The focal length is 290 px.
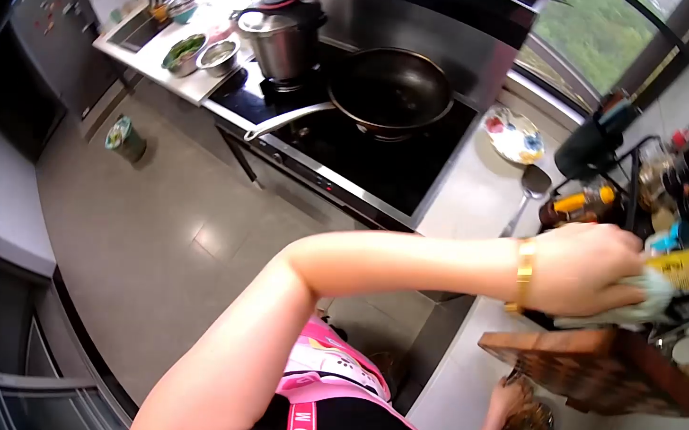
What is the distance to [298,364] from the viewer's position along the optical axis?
41.1cm

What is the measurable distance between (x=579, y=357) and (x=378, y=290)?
29.4cm

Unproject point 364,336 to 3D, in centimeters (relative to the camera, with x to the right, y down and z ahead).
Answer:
(7.8, 55.0, 123.7)

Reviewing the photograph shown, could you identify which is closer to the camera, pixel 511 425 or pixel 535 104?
pixel 511 425

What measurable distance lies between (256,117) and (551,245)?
821mm

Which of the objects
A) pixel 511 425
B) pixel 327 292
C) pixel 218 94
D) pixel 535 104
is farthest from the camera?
pixel 218 94

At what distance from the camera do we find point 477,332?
57.8 cm

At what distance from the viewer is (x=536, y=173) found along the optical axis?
692 mm

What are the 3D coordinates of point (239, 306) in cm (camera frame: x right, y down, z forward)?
(-8.9, 7.3, 22.1)

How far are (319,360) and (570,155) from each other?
2.741ft

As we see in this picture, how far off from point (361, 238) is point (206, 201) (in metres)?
1.595

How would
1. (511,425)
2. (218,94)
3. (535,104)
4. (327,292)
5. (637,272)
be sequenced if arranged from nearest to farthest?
(637,272) < (327,292) < (511,425) < (535,104) < (218,94)

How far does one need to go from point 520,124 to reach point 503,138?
0.090 metres

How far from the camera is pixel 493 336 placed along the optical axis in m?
0.490

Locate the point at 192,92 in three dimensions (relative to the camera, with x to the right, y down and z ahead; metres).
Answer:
(-0.557, -0.436, 0.869)

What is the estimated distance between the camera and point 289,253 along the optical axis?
0.911ft

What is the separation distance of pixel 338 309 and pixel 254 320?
1133mm

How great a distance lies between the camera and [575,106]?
2.185 feet

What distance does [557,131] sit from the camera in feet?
2.632

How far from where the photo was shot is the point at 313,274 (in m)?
0.256

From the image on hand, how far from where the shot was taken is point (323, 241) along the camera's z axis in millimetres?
271
